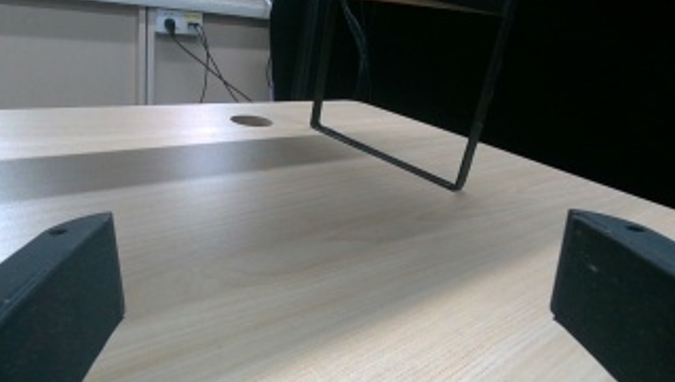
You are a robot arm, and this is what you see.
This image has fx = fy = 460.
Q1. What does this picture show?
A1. A mostly bare light wood desktop seen between two dark gripper jaws, with a black metal frame standing on it and a power outlet with cables on the wall behind.

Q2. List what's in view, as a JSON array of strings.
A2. ["wooden desk", "round hole in desk", "black metal frame", "gripper jaws", "wall power outlet", "plug", "cables"]

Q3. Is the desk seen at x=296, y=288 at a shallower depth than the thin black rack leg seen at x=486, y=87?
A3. yes

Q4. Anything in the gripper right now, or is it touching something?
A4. No, nothing held or touched.

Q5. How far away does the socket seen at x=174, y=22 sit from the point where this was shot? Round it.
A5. roughly 159 cm

